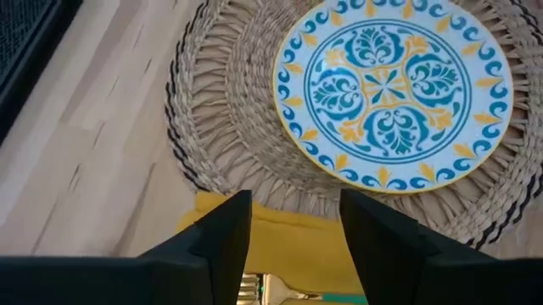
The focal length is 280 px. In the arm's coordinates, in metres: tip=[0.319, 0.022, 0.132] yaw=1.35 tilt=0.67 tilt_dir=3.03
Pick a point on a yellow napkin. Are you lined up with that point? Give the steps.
Yellow napkin: at (299, 250)
Where the gripper would land if lowered straight down: (300, 224)
Error right in the image ≈ -0.002 m
Error up in the image ≈ -0.020 m
Image right, in the arm's axes = (cos(yaw), sin(yaw)) = (cos(1.35), sin(1.35)) = (0.219, 0.976)
Image up, in the arm's axes = (-sin(yaw), cos(yaw)) = (-0.976, 0.219)
Move = error right × image right + error up × image up = -0.002 × (0.219, 0.976) + (-0.020) × (-0.976, 0.219) = (0.019, -0.006) m
Target = tip + move = (0.319, 0.022) + (0.019, -0.006) = (0.338, 0.016) m
Distance to move = √(0.019² + (-0.006)²) = 0.01992 m
Lined up (within 0.02 m)? 0.01992 < 0.02, so yes
